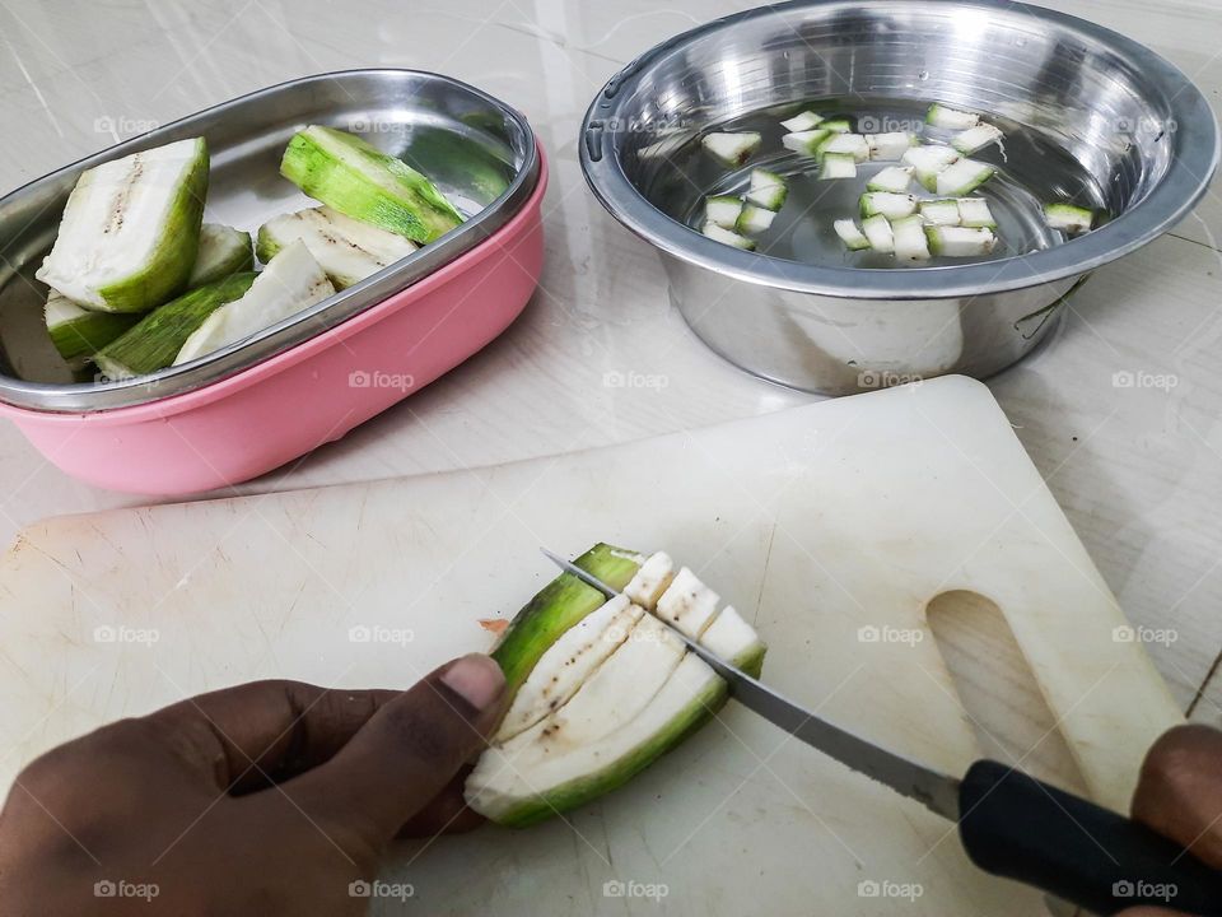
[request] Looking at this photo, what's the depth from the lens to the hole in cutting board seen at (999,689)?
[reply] About 15.9 in from the camera.
